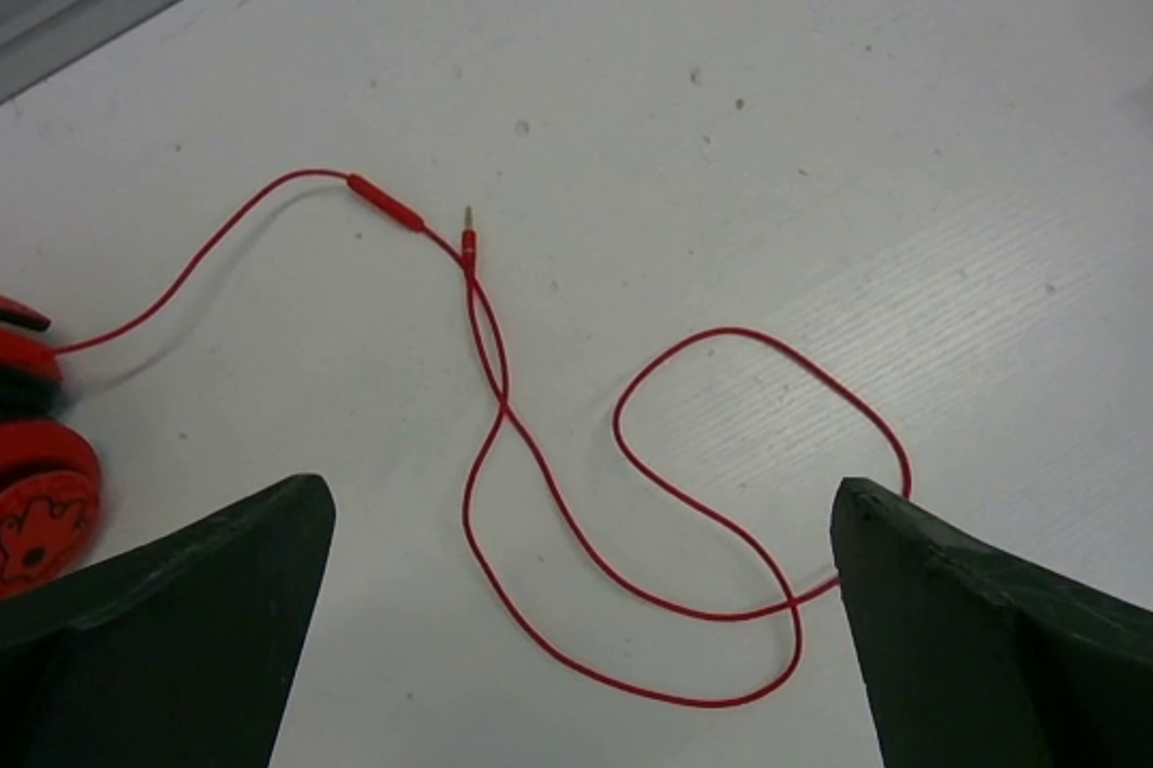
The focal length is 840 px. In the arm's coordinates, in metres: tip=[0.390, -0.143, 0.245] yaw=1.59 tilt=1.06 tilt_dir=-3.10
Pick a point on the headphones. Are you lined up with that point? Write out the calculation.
Headphones: pixel (7, 475)
Going straight down, the gripper lands at: (630, 528)
Offset right in the picture ≈ -0.255 m
Offset up in the picture ≈ 0.023 m
Picture right, in the arm's axes = (cos(yaw), sin(yaw)) = (cos(1.59), sin(1.59)) = (-0.019, 1.000)
Picture up, in the arm's axes = (-sin(yaw), cos(yaw)) = (-1.000, -0.019)
Move = offset right * picture right + offset up * picture up = -0.255 * (-0.019, 1.000) + 0.023 * (-1.000, -0.019) = (-0.018, -0.255) m
New position = tip + move = (0.390, -0.143) + (-0.018, -0.255) = (0.372, -0.398) m
Length of the move = sqrt((-0.018)^2 + (-0.255)^2) = 0.256 m
Lined up (within 0.02 m)? 0.256 >= 0.02, so no
